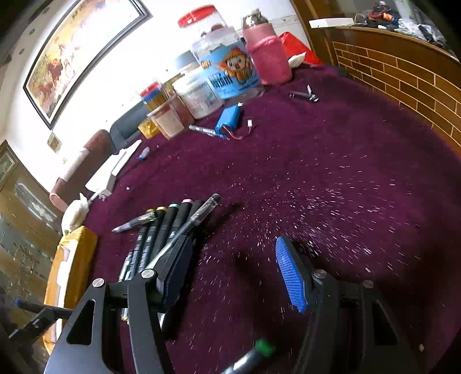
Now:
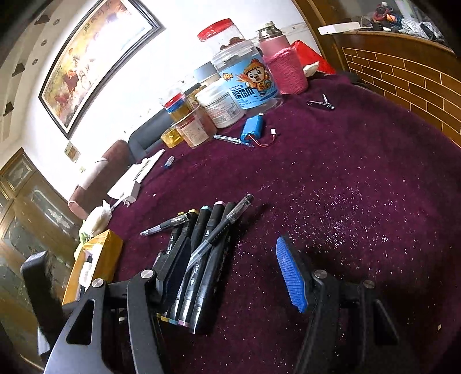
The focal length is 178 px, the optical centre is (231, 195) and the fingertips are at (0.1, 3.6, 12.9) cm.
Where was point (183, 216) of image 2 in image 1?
[151, 214]
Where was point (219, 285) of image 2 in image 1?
[183, 291]
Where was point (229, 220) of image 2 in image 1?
[193, 222]
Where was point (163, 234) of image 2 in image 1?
[133, 231]
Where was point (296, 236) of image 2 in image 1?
[266, 242]
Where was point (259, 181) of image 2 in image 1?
[230, 177]
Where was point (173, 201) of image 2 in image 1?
[145, 196]
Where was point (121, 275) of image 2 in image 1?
[95, 273]
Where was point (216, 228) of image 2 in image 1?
[180, 230]
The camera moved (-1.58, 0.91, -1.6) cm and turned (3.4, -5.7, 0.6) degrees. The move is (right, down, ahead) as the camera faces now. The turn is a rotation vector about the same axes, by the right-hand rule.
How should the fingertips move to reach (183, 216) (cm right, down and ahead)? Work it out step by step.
Match in image 1: (151, 214)
Lens distortion: too large to triangulate
Depth ≈ 21.4 cm
Right of the camera ≈ -5.9 cm
Down from the camera ≈ 2.7 cm
From the fingertips = (right, down, depth) - fingertips = (-5.9, 2.7, 21.4) - (0.1, 3.6, 12.9) = (-6.0, -0.9, 8.5) cm
Between the fingers? no
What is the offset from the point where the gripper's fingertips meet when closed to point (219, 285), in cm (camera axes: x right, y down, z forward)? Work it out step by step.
Match in image 1: (183, 291)
Lens distortion: too large to triangulate
Depth ≈ 15.4 cm
Right of the camera ≈ -1.2 cm
Down from the camera ≈ 8.7 cm
From the fingertips = (right, down, depth) - fingertips = (-1.2, 8.7, 15.4) - (0.1, 3.6, 12.9) = (-1.3, 5.1, 2.5) cm
Between the fingers? no
